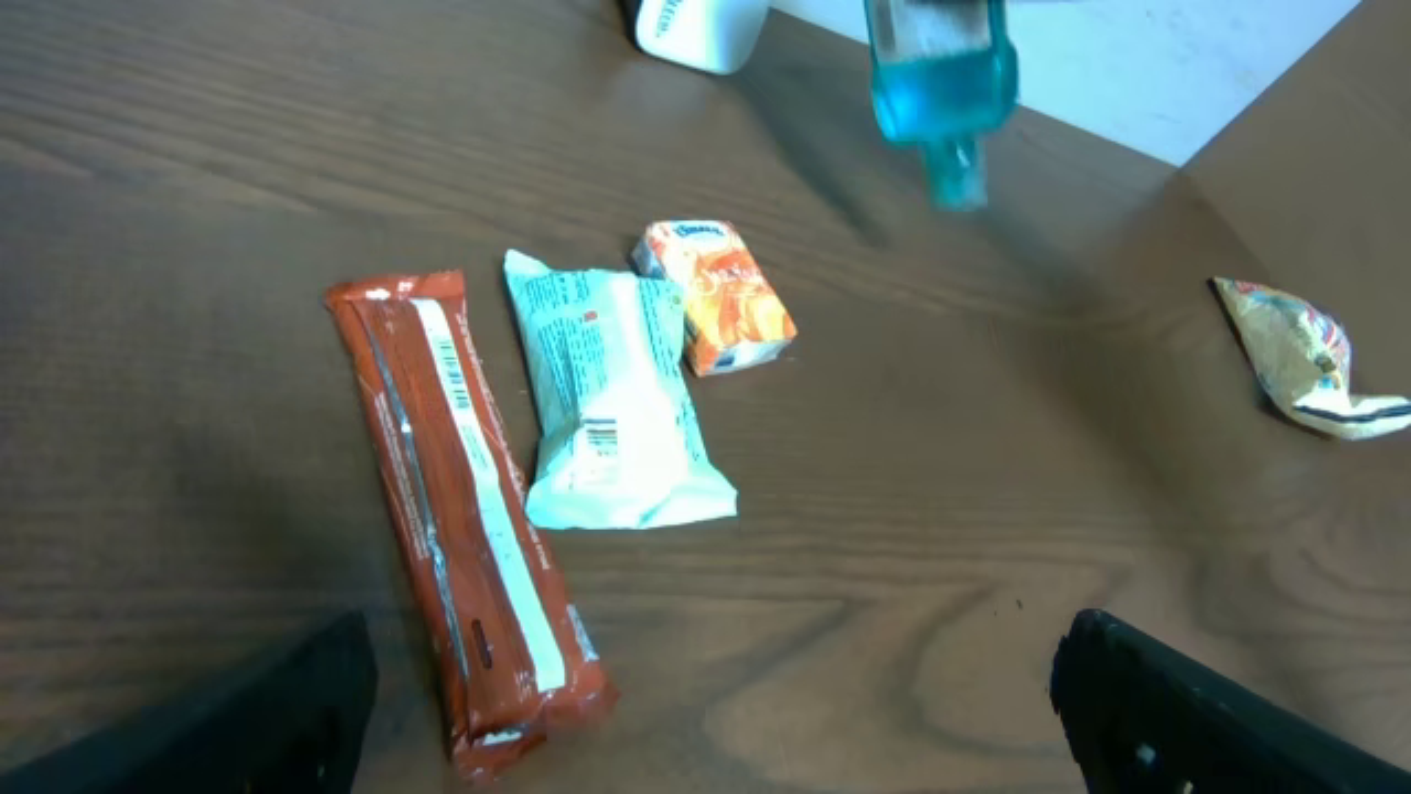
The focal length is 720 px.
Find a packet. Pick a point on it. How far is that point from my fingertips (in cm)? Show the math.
Where the fingertips would meet: pixel (702, 651), depth ~ 9.5 cm
Packet: pixel (629, 477), depth ~ 24.9 cm
Forward = object depth - fingertip depth = 24.9 - 9.5 = 15.4 cm
Right of the fingertips ~ -2.7 cm
Down from the fingertips ~ -0.6 cm
Distance = sqrt(forward**2 + right**2 + down**2) = sqrt(15.4**2 + (-2.7)**2 + (-0.6)**2) = 15.6 cm
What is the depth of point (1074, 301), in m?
0.575
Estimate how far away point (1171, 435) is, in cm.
52.2
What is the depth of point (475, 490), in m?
0.234
